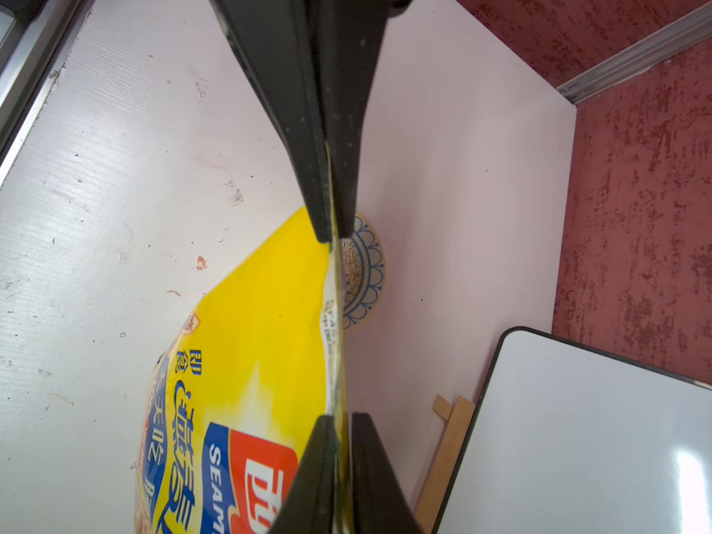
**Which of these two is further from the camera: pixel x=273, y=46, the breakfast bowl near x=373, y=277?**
The breakfast bowl near x=373, y=277.

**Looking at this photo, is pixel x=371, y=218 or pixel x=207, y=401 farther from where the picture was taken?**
Pixel x=371, y=218.

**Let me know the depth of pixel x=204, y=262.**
About 288mm.

